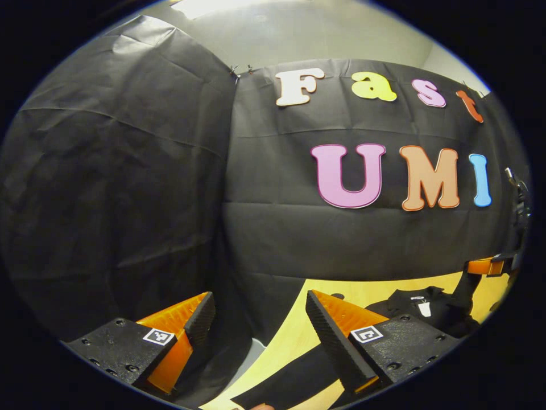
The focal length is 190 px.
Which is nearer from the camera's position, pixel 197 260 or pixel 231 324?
pixel 197 260

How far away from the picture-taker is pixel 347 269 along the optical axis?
0.665 metres

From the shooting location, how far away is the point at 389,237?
1.999ft

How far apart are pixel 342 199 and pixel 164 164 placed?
64.8 centimetres

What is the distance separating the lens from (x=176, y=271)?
0.459m

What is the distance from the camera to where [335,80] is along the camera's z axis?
2.216 ft

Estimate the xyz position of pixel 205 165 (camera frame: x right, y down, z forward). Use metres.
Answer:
(-0.266, -0.176, 0.660)

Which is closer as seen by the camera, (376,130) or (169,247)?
(169,247)

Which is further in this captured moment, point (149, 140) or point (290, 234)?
point (290, 234)

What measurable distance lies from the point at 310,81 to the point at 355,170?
606 mm

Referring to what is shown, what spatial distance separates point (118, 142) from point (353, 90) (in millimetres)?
969

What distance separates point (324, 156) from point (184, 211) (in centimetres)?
59.3

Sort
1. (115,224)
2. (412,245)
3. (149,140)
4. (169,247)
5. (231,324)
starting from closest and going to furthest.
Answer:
(115,224)
(149,140)
(169,247)
(412,245)
(231,324)

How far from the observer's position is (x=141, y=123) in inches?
13.53

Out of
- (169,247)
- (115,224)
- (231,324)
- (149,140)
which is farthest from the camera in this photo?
(231,324)

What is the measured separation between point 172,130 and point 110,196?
0.321 metres

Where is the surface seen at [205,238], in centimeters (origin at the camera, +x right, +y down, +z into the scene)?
(-25.6, 14.4, 63.8)

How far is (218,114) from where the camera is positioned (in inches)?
28.70

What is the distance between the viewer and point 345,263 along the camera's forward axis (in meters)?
0.667

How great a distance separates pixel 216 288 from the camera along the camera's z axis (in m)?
0.667

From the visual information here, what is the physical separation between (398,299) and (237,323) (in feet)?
2.452

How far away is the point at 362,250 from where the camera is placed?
64.7cm

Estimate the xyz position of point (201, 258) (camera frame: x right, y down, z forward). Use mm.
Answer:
(-262, 224, 603)
